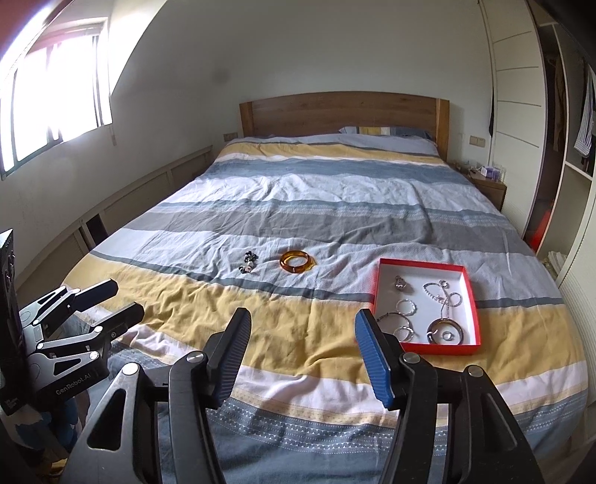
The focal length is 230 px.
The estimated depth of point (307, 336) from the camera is 39.2 cm.
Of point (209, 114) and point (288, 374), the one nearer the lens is point (288, 374).
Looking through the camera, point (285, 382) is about 31.5 cm away.
